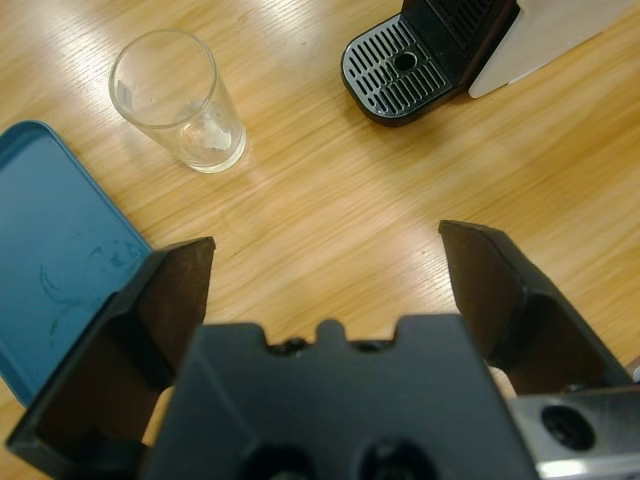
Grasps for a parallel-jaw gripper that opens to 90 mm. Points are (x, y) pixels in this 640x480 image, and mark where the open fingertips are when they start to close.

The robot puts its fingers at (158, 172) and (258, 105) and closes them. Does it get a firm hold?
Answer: No

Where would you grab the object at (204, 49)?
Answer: [[129, 133], [228, 65]]

